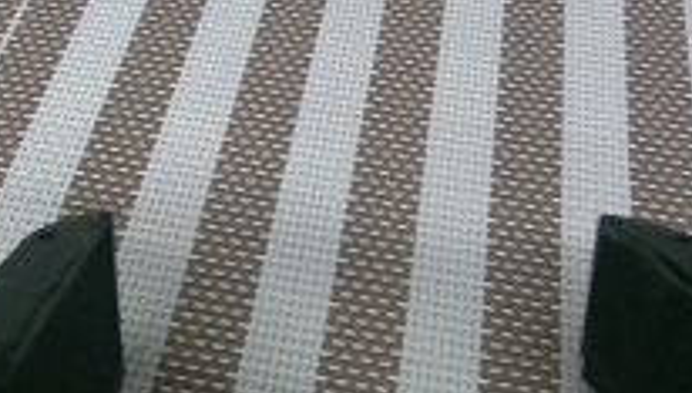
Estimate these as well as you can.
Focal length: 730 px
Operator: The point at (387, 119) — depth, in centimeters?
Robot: 12.8
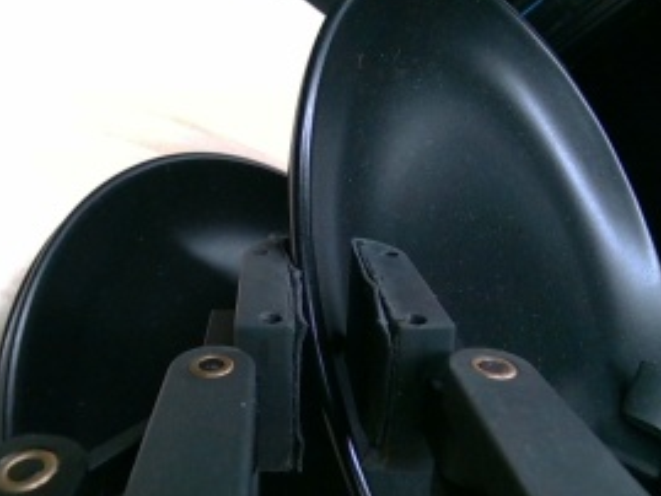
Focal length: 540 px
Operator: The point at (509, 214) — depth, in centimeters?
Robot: 21.6
